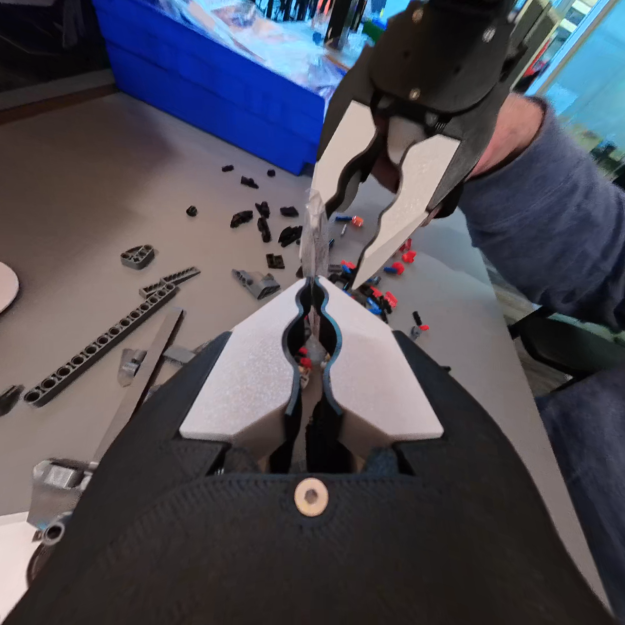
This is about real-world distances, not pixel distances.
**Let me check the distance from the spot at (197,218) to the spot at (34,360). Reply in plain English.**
17.2 centimeters or so.

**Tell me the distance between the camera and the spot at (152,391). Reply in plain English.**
Close to 16.4 centimeters.

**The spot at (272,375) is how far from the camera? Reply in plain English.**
7.9 centimeters or so.

